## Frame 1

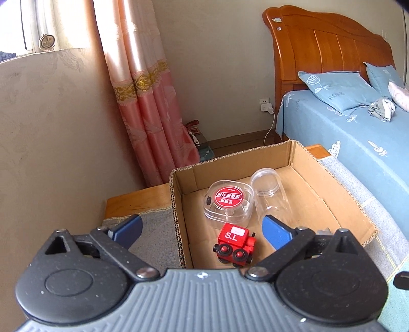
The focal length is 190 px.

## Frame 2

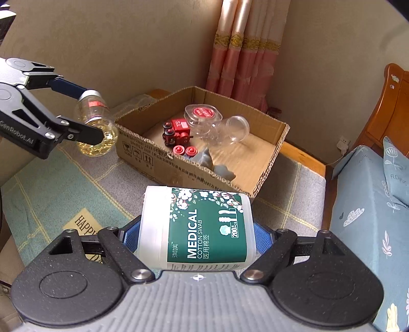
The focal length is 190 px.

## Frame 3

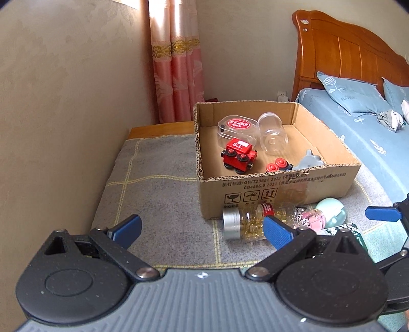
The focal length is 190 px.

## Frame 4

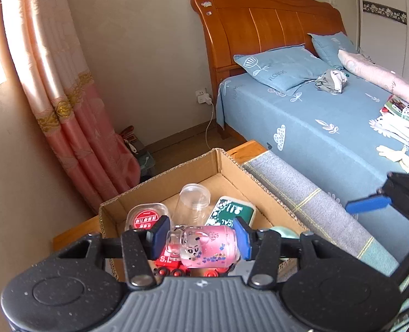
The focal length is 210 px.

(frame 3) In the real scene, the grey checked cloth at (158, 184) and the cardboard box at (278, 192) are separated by 187mm, point to point.
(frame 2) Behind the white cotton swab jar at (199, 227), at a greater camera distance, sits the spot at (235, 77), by 627mm.
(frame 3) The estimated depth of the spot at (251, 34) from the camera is 1041mm.
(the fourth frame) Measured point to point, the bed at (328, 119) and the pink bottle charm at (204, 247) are 854mm apart.
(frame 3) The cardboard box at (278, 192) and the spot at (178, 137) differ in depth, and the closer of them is the cardboard box at (278, 192).
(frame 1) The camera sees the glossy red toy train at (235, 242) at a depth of 233mm.
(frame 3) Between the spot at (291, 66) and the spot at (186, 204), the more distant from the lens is the spot at (291, 66).
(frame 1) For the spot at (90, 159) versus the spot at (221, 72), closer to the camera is the spot at (90, 159).
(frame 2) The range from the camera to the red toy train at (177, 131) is 342mm.
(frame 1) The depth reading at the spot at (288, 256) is 68mm.
